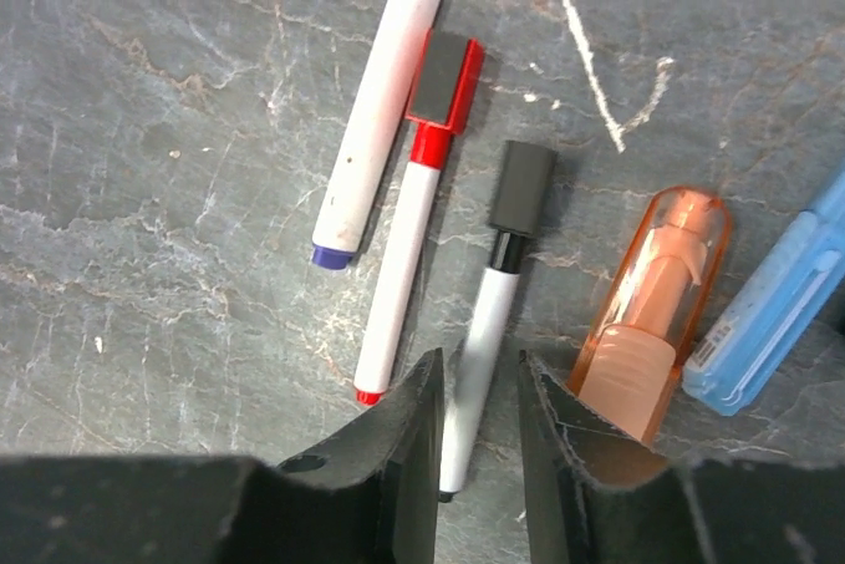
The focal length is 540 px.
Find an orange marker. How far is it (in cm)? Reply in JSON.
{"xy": [639, 343], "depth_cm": 13.3}
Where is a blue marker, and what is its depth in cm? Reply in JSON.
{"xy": [744, 347], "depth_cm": 11.9}
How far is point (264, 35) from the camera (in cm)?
15.8
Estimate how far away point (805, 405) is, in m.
0.138
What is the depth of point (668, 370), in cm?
13.5
